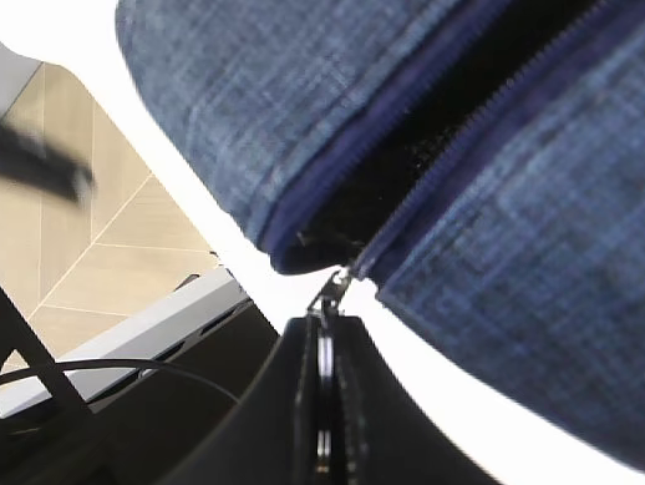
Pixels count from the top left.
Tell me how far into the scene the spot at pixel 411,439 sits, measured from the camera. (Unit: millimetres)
about 77 millimetres
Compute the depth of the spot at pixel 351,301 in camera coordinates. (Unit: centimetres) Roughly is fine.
about 29 centimetres
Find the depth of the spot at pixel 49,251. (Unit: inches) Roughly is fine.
about 59 inches
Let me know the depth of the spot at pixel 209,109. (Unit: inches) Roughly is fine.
about 4 inches
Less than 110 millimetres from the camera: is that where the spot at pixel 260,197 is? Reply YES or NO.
YES
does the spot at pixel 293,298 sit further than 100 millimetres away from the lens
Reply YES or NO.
YES
